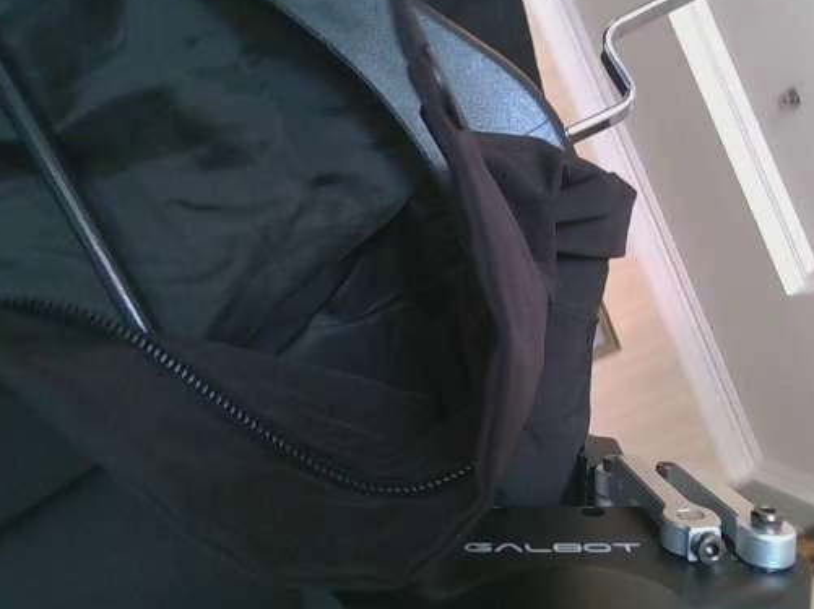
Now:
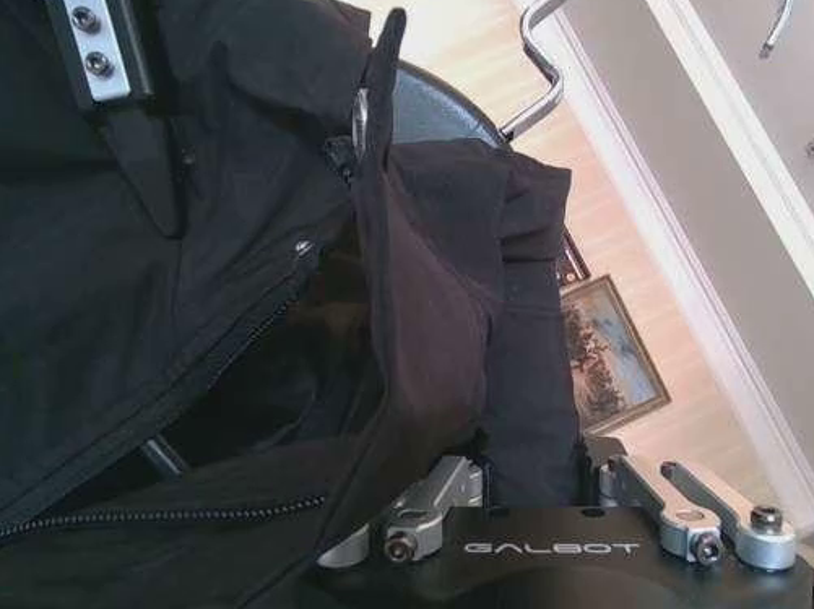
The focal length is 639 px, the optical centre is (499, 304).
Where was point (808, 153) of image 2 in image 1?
[779, 104]
